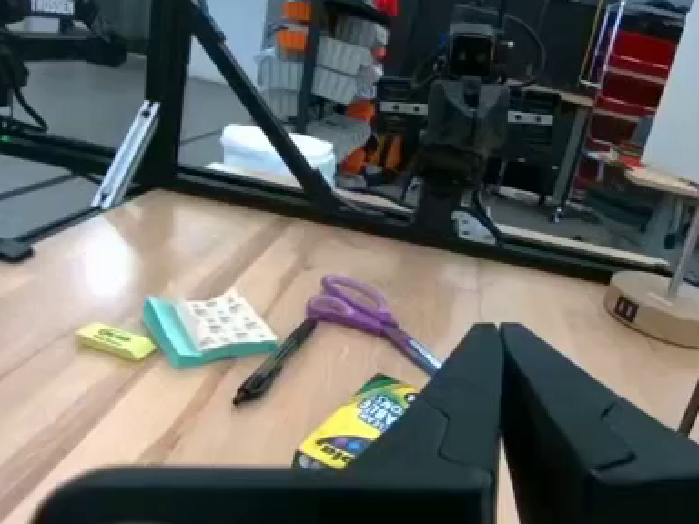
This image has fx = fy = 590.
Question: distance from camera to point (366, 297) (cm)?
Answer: Roughly 58.0 centimetres.

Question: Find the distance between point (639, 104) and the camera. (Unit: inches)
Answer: Roughly 160.6 inches.

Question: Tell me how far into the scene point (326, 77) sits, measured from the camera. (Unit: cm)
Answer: Roughly 268.0 centimetres.

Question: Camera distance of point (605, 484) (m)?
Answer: Roughly 0.053 metres.

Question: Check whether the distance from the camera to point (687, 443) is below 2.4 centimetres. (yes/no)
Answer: No.

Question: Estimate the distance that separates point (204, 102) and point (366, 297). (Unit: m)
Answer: Roughly 5.090 metres.

